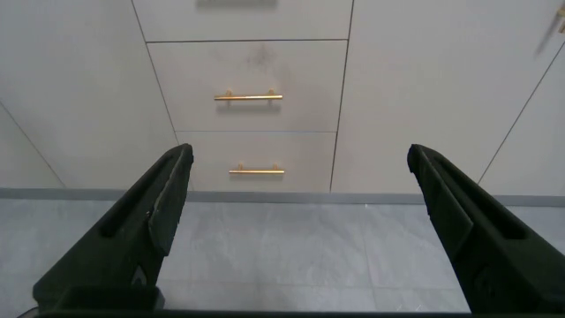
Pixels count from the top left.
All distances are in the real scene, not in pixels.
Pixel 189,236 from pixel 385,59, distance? Approximately 28.7 in
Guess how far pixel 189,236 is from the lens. Approximately 34.9 in
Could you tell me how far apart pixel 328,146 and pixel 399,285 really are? Approximately 16.8 in
